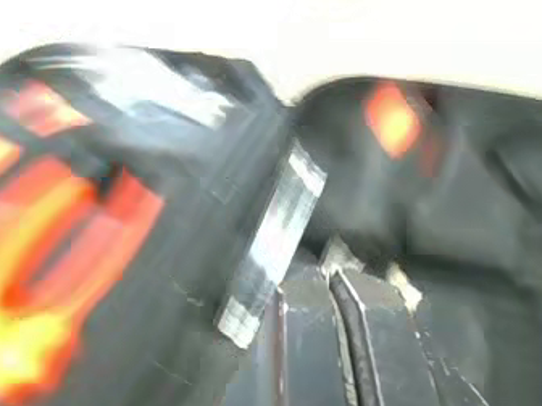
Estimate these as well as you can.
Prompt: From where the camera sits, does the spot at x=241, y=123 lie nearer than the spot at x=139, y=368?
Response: no

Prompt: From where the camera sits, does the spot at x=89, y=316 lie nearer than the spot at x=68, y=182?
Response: yes

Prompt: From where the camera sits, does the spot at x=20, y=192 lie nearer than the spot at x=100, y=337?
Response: no

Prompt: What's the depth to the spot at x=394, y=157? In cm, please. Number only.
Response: 24.2

